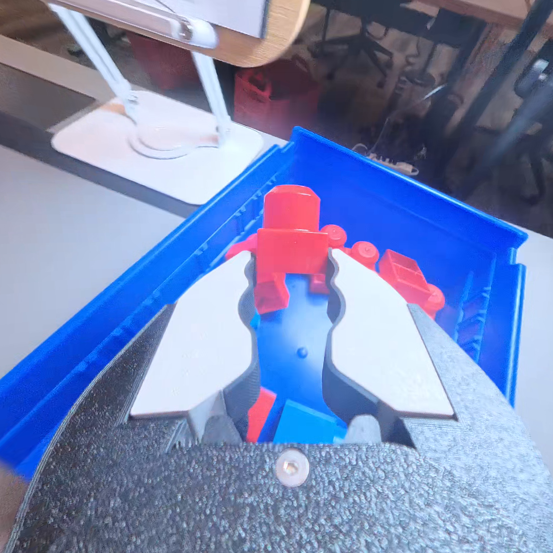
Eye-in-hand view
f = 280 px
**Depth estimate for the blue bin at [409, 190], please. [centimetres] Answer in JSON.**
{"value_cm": 23.2}

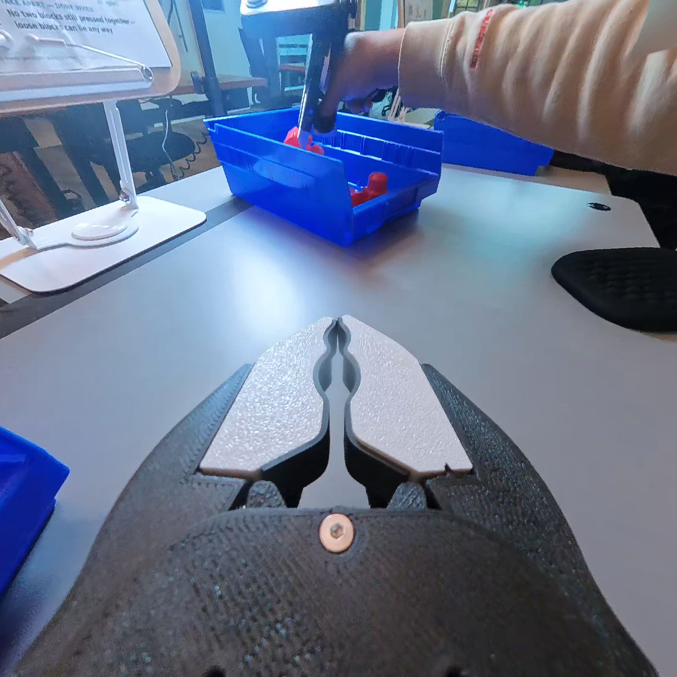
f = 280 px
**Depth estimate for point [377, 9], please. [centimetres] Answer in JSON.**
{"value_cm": 483.4}

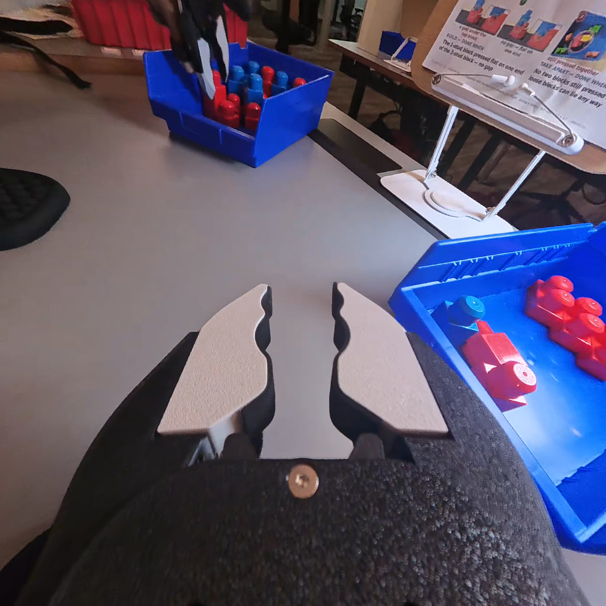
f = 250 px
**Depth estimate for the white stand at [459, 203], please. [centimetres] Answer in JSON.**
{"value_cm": 47.7}

